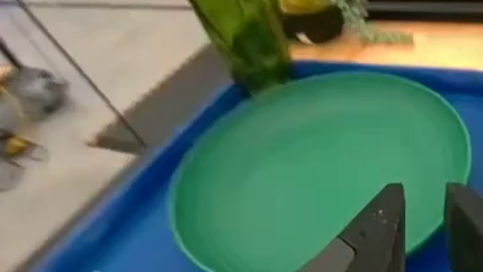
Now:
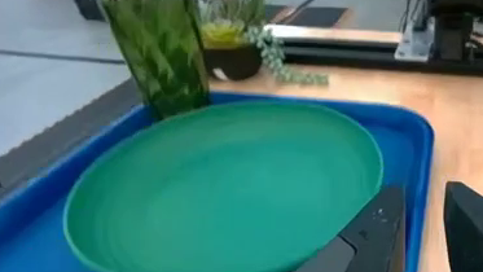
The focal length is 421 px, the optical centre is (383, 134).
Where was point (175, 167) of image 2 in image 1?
[264, 148]
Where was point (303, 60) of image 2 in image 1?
[387, 16]
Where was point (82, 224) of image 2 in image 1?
[185, 213]
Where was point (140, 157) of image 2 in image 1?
[231, 140]
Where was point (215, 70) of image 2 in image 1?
[298, 34]
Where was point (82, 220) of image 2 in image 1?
[185, 209]
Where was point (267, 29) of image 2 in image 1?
out of view
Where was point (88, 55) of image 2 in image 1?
hidden
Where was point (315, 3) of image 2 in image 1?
out of view
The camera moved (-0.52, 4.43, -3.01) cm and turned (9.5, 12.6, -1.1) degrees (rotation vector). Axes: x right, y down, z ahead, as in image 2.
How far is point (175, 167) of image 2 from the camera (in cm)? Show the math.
Match in image 1: (264, 148)
Lens distortion: small
Corrected for the turn = (264, 148) rotated by (-9.5, -12.6, 1.1) degrees = (151, 220)
Disparity in y = 220 − 167 = 53 px
Pixels from centre = 220 − 134 = 86 px
Depth = (focal length × move down − pixels from centre × move ahead) ÷ disparity = (421 × 4.43 − 86 × (-3.01)) ÷ 53 = (1865.03 − (-258.86)) ÷ 53 = 2123.89 ÷ 53 = 40.1 cm
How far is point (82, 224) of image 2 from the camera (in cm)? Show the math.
Match in image 1: (185, 213)
Lens distortion: small
Corrected for the turn = (185, 213) rotated by (-9.5, -12.6, 1.1) degrees = (39, 301)
Disparity in y = 301 − 224 = 77 px
Pixels from centre = 301 − 134 = 167 px
Depth = (focal length × move down − pixels from centre × move ahead) ÷ disparity = (421 × 4.43 − 167 × (-3.01)) ÷ 77 = (1865.03 − (-502.67)) ÷ 77 = 2367.7 ÷ 77 = 30.7 cm
